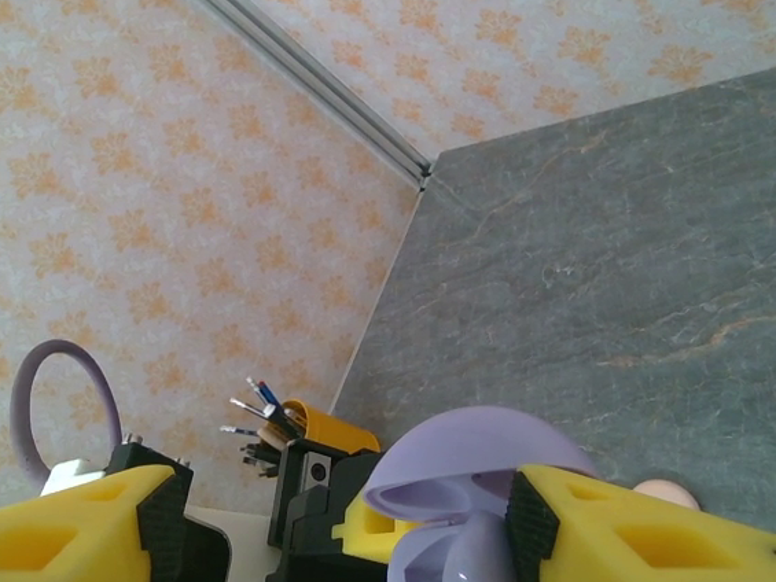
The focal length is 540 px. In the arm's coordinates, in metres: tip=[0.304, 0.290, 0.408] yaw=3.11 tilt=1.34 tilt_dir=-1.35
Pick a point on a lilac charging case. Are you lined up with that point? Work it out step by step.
Lilac charging case: pixel (448, 471)
Going straight down, the gripper lands at: (440, 528)
Error right in the picture ~ 0.009 m
Error up in the picture ~ 0.006 m
Picture right, in the arm's axes = (cos(yaw), sin(yaw)) = (cos(3.11), sin(3.11)) = (-1.000, 0.032)
Picture up, in the arm's axes = (-sin(yaw), cos(yaw)) = (-0.032, -1.000)
Move = error right * picture right + error up * picture up = 0.009 * (-1.000, 0.032) + 0.006 * (-0.032, -1.000) = (-0.009, -0.006) m
New position = tip + move = (0.304, 0.290) + (-0.009, -0.006) = (0.295, 0.284) m
Distance to move = sqrt((-0.009)**2 + (-0.006)**2) = 0.011 m
Lined up (within 0.02 m)? 0.011 < 0.02, so yes
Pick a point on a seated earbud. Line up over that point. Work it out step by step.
Seated earbud: pixel (478, 570)
Going straight down, the gripper lands at: (440, 528)
Error right in the picture ~ 0.009 m
Error up in the picture ~ -0.011 m
Picture right, in the arm's axes = (cos(yaw), sin(yaw)) = (cos(3.11), sin(3.11)) = (-1.000, 0.032)
Picture up, in the arm's axes = (-sin(yaw), cos(yaw)) = (-0.032, -1.000)
Move = error right * picture right + error up * picture up = 0.009 * (-1.000, 0.032) + (-0.011) * (-0.032, -1.000) = (-0.009, 0.011) m
New position = tip + move = (0.304, 0.290) + (-0.009, 0.011) = (0.295, 0.301) m
Distance to move = sqrt((-0.009)**2 + 0.011**2) = 0.014 m
Already lined up (within 0.02 m)? 0.014 < 0.02, so yes
